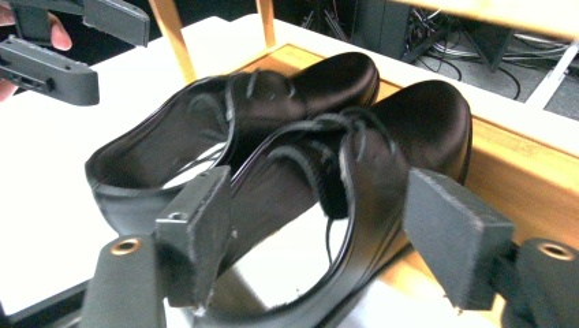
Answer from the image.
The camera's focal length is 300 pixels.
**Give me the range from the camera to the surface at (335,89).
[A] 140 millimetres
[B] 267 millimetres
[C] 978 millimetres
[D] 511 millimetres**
B

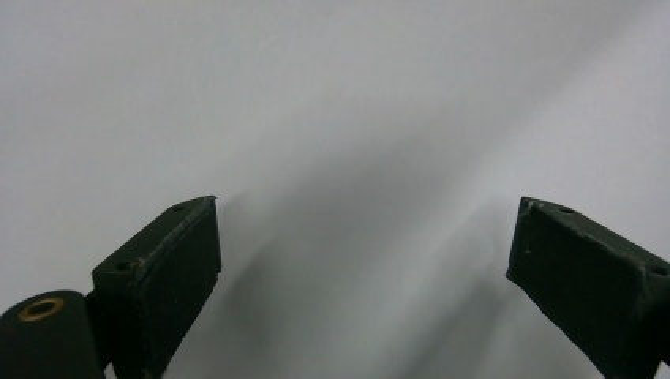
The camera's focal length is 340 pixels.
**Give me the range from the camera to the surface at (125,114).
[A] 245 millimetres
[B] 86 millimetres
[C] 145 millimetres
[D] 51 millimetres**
C

